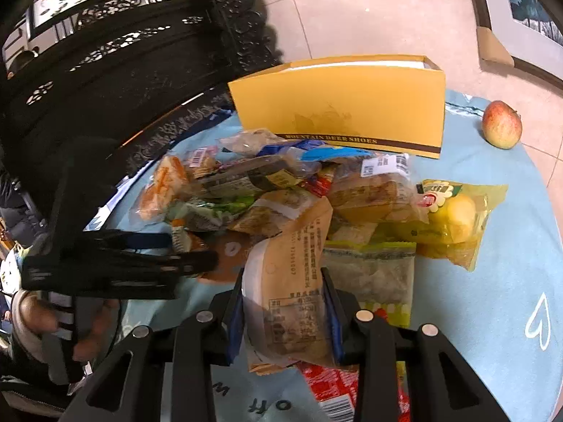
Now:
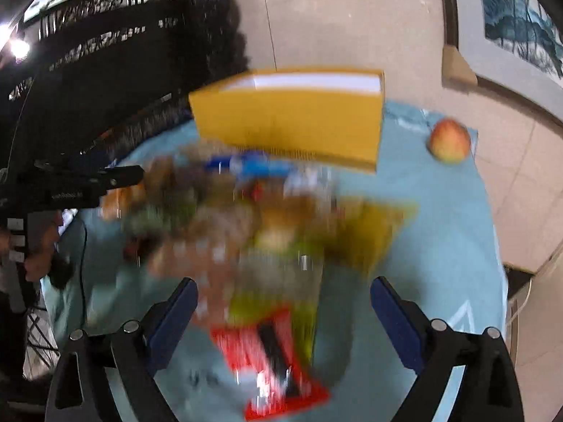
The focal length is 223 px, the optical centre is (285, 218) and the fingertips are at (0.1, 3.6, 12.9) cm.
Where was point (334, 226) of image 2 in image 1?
[425, 213]
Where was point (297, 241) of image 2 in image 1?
[379, 233]
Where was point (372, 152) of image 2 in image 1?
[436, 136]
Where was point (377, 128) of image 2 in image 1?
[441, 111]
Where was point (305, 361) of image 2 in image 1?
[399, 378]
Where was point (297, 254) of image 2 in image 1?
[382, 246]
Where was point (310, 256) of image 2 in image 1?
[398, 248]
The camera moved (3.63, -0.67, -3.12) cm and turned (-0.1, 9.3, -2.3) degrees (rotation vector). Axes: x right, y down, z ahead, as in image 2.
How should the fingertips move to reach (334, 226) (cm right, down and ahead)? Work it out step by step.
In image 1: (425, 213)
Lens distortion: too large to triangulate
Depth ≈ 18.4 cm
Right of the camera = (x - centre x) · depth / focal length = (334 - 285) · 18.4 / 223 = 4.0 cm
Down from the camera = (y - centre y) · depth / focal length = (226 - 218) · 18.4 / 223 = 0.7 cm
From the fingertips = (right, down, depth) - fingertips = (4.0, 0.7, 18.4) - (0.1, 3.6, 12.9) = (3.9, -2.9, 5.5) cm
Between the fingers? no
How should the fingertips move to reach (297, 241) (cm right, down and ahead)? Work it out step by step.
In image 1: (379, 233)
Lens distortion: too large to triangulate
Depth ≈ 21.0 cm
Right of the camera = (x - centre x) · depth / focal length = (297 - 285) · 21.0 / 223 = 1.1 cm
Down from the camera = (y - centre y) · depth / focal length = (241 - 218) · 21.0 / 223 = 2.2 cm
From the fingertips = (right, down, depth) - fingertips = (1.1, 2.2, 21.0) - (0.1, 3.6, 12.9) = (1.0, -1.4, 8.1) cm
Between the fingers? no
